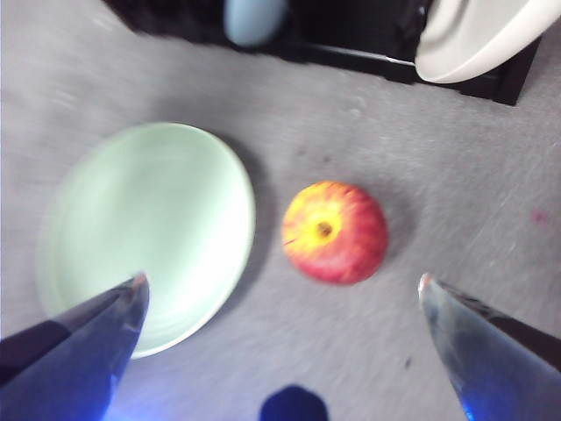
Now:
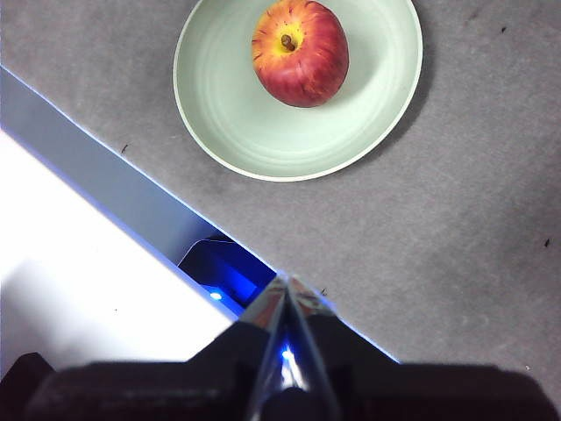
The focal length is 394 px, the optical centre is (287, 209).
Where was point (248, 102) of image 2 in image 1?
[115, 271]
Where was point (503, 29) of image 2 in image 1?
[328, 159]
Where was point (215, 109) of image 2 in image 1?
[83, 285]
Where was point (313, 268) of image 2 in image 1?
out of view
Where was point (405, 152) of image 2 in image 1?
[263, 293]
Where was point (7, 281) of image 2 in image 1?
out of view
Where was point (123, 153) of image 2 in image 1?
hidden
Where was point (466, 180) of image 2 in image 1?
[323, 312]
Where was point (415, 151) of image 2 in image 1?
[272, 290]
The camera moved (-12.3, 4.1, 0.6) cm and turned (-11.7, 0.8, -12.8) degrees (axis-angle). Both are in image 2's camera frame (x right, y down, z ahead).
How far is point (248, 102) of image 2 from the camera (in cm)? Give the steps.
Match in image 1: (115, 271)
Lens distortion: small
With the camera's turn undone = (115, 271) rotated by (11.7, -0.8, 12.8) degrees = (108, 150)
Disparity in x = 108 - 248 = -140 px
Pixels from centre = 108 - 287 = -179 px
Depth = (focal length * move right - pixels from centre * move ahead) / disparity = (394 * (-12.3) - (-179) * 0.6) / (-140) = (-4846.2 - (-107.4)) / (-140) = -4738.8 / (-140) = 33.8 cm
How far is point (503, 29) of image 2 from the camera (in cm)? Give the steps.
Match in image 1: (328, 159)
Lens distortion: small
With the camera's turn undone = (328, 159) rotated by (11.7, -0.8, 12.8) degrees = (344, 85)
Disparity in x = 344 - 503 = -159 px
Pixels from centre = 344 - 287 = 57 px
Depth = (focal length * move right - pixels from centre * move ahead) / disparity = (394 * (-12.3) - 57 * 0.6) / (-159) = (-4846.2 - 34.2) / (-159) = -4880.4 / (-159) = 30.7 cm
